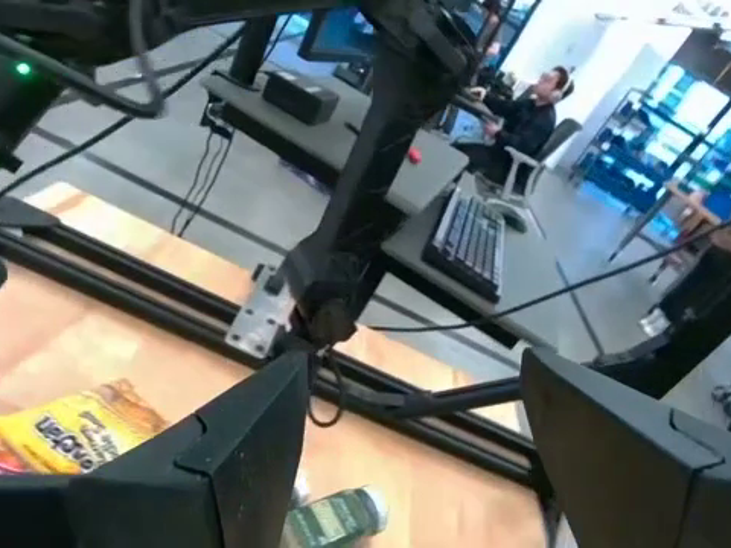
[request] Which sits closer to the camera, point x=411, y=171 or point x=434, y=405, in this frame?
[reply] point x=434, y=405
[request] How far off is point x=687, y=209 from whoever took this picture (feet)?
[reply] about 14.9 feet
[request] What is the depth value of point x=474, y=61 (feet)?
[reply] about 1.3 feet
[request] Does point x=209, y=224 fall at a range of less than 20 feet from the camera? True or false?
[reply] true
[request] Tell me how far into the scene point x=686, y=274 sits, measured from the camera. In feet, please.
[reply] about 14.1 feet
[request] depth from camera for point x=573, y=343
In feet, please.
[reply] about 10.2 feet
